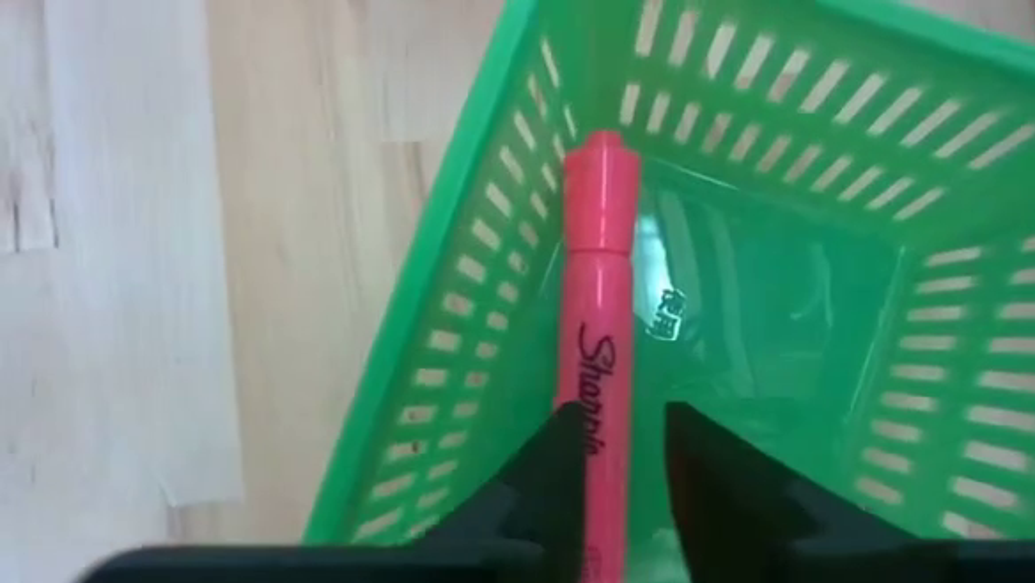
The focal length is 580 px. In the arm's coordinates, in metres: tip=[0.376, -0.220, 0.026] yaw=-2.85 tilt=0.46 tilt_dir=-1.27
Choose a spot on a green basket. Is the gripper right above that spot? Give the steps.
Green basket: pixel (778, 303)
Spot straight below the gripper: (623, 419)
Error right in the picture ≈ 0.042 m
Error up in the picture ≈ 0.026 m
Picture right, in the arm's axes = (cos(yaw), sin(yaw)) = (cos(-2.85), sin(-2.85)) = (-0.958, -0.287)
Picture up, in the arm's axes = (-sin(yaw), cos(yaw)) = (0.287, -0.958)
Move = error right * picture right + error up * picture up = 0.042 * (-0.958, -0.287) + 0.026 * (0.287, -0.958) = (-0.033, -0.037) m
New position = tip + move = (0.376, -0.220) + (-0.033, -0.037) = (0.343, -0.257) m
Distance to move = sqrt((-0.033)^2 + (-0.037)^2) = 0.050 m
Lined up (within 0.02 m)? 0.050 >= 0.02, so no
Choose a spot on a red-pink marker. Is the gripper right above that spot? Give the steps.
Red-pink marker: pixel (596, 337)
Spot straight below the gripper: (623, 419)
Error right in the picture ≈ -0.006 m
Error up in the picture ≈ 0.015 m
Picture right, in the arm's axes = (cos(yaw), sin(yaw)) = (cos(-2.85), sin(-2.85)) = (-0.958, -0.287)
Picture up, in the arm's axes = (-sin(yaw), cos(yaw)) = (0.287, -0.958)
Move = error right * picture right + error up * picture up = -0.006 * (-0.958, -0.287) + 0.015 * (0.287, -0.958) = (0.010, -0.013) m
New position = tip + move = (0.376, -0.220) + (0.010, -0.013) = (0.386, -0.233) m
Distance to move = sqrt(0.010^2 + (-0.013)^2) = 0.016 m
Lined up (within 0.02 m)? 0.016 < 0.02, so yes
